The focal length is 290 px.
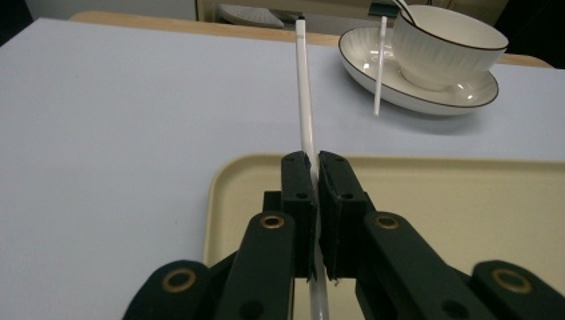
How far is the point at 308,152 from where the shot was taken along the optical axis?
0.114 metres

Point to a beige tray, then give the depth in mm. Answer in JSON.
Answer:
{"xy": [468, 200], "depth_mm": 222}

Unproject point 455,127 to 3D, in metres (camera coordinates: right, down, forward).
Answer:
(0.178, -0.034, 0.298)

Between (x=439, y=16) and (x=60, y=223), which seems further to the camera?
(x=439, y=16)

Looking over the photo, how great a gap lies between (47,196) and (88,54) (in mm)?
192

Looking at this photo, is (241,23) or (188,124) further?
(241,23)

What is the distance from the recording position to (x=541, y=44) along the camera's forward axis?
0.996 m

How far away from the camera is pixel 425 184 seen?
0.747 ft

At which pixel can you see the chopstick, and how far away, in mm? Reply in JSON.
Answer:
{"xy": [304, 100], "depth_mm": 142}

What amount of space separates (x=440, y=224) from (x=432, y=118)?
144mm

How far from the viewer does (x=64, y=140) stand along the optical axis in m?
0.213

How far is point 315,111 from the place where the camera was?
0.934ft

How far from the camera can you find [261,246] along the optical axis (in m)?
0.061

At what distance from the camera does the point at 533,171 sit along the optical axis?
25.4 cm

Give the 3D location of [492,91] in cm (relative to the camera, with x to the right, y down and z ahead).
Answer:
(22.2, -7.3, 30.4)

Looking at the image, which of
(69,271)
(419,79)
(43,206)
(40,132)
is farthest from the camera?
(419,79)

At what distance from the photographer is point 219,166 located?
217mm

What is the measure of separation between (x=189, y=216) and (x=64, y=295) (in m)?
0.071

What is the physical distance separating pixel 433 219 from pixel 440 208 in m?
0.014
